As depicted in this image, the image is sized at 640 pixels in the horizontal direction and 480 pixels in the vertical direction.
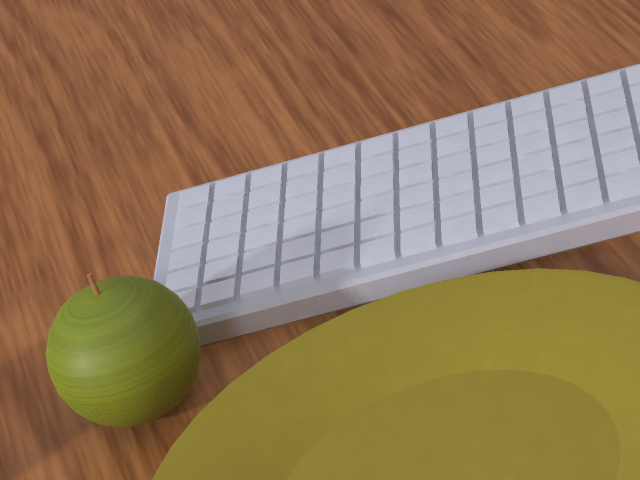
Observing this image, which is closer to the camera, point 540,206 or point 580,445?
point 580,445

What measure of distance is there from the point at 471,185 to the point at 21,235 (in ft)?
0.88

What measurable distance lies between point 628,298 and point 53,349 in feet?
0.80

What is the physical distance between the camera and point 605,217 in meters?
0.92

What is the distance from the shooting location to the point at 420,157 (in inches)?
39.72

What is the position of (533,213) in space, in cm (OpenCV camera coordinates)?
(9.4, -1.2, 93.4)

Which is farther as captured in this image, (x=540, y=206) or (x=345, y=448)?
(x=540, y=206)

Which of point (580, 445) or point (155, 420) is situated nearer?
point (580, 445)

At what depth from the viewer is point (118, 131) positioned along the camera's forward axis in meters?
1.18

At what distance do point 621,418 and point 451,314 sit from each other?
0.11 metres

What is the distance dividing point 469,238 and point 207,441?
0.510 ft

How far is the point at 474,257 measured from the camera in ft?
3.06

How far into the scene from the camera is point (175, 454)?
0.87 meters

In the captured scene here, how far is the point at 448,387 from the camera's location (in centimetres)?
86.8

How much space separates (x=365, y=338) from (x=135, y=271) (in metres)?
0.18

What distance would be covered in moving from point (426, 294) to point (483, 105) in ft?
0.62

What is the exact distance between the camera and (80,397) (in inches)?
35.36

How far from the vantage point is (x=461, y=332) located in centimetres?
88.6

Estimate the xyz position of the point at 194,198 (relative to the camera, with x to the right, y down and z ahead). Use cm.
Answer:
(-6.2, -2.1, 104.7)

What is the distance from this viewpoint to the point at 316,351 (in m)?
0.90

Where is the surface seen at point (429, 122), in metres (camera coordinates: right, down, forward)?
(0.054, -0.058, 1.042)
